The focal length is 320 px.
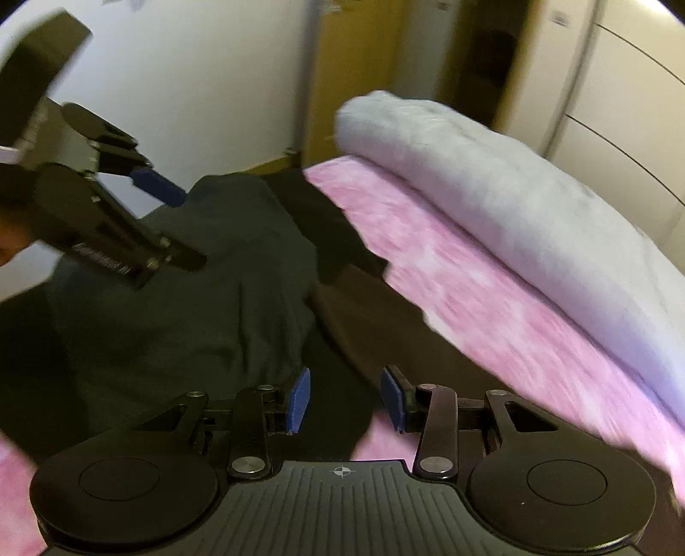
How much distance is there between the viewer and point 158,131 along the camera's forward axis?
3.390 feet

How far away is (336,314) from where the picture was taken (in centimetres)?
30.0

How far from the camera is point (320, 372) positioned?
10.32 inches

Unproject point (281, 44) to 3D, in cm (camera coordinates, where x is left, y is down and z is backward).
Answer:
(23.7, -117.3, -114.9)

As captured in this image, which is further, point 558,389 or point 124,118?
point 124,118

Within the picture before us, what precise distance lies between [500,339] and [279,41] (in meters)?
1.527

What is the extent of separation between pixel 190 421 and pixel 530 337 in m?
0.396

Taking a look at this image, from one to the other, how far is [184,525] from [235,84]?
1522 millimetres

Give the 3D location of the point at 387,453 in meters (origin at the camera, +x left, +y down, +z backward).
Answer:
(-0.045, 0.129, -0.235)

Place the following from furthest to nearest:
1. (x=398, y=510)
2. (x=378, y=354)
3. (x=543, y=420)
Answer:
(x=378, y=354) > (x=543, y=420) > (x=398, y=510)

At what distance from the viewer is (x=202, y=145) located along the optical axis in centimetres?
123.7

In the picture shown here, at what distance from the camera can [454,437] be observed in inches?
2.59

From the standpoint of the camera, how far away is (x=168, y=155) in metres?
1.134

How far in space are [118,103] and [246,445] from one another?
4.273 feet

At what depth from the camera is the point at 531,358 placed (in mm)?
323

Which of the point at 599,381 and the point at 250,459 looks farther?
the point at 599,381

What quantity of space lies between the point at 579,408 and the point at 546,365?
72 mm

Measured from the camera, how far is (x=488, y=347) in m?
0.327

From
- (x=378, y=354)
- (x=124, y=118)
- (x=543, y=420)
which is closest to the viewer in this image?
(x=543, y=420)

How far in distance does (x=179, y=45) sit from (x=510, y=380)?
140.7 centimetres

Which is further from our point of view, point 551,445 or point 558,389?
point 558,389

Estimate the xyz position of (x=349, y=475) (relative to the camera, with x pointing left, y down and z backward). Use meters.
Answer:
(-0.003, 0.035, -0.054)

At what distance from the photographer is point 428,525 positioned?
0.132 ft
